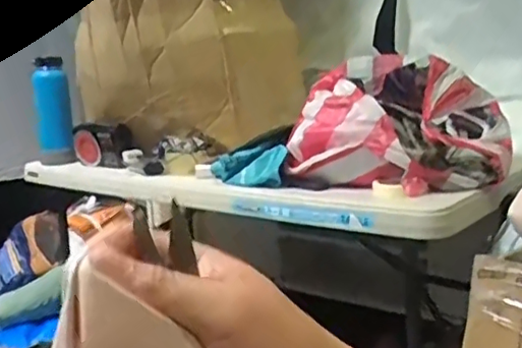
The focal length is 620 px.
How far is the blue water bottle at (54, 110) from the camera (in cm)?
161.0
